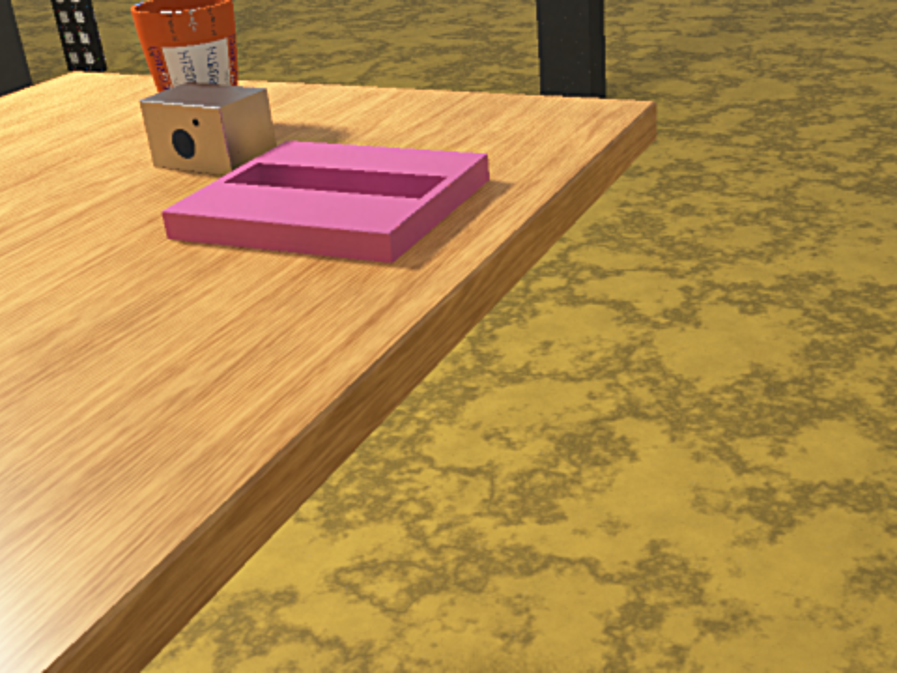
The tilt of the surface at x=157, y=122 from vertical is 0 deg.
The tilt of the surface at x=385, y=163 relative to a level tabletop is 1 deg.
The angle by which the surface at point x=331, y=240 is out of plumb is 0 deg.
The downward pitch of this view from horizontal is 27 deg.
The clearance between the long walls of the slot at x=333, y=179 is 4 cm.
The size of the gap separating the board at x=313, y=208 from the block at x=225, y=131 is 2 cm.
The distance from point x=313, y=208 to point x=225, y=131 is 13 cm.
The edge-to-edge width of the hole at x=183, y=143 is 2 cm.
